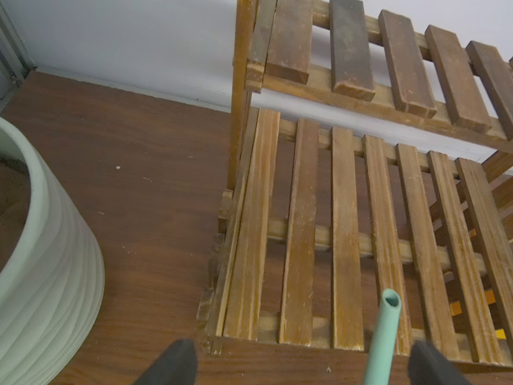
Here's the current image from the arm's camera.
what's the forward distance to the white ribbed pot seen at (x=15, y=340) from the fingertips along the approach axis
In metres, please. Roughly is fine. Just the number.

0.06

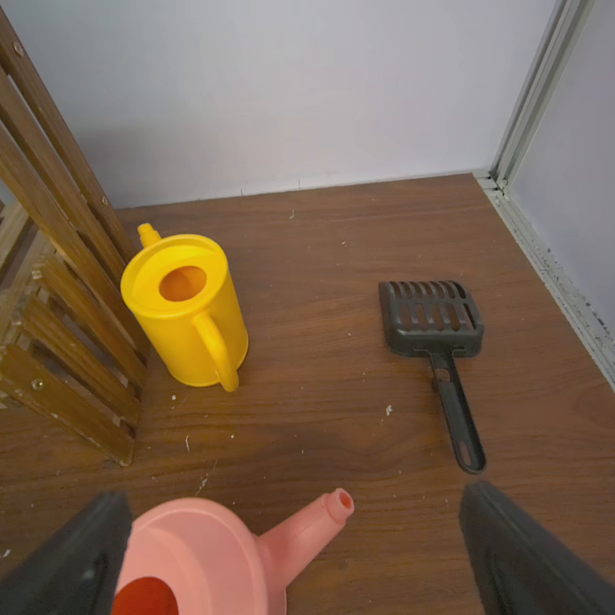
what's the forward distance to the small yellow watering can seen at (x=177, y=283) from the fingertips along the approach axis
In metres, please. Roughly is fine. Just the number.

0.23

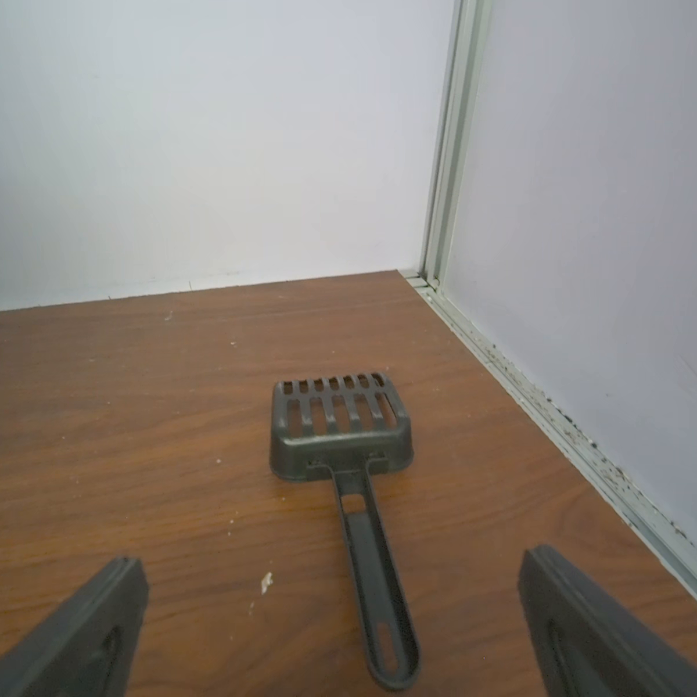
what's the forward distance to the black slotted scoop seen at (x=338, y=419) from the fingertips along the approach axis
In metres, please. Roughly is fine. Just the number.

0.15

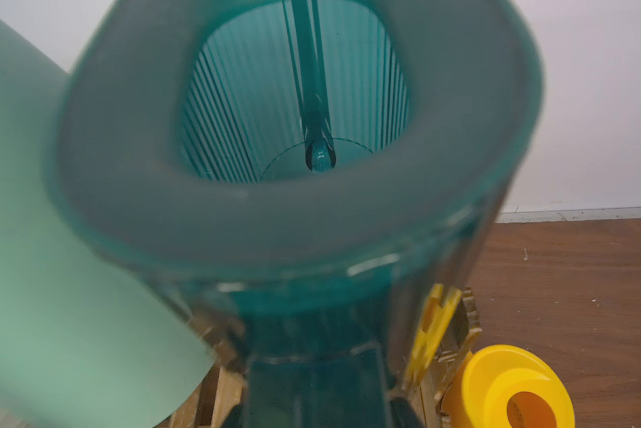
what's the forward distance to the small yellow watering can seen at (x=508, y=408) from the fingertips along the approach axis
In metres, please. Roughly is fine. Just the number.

0.16

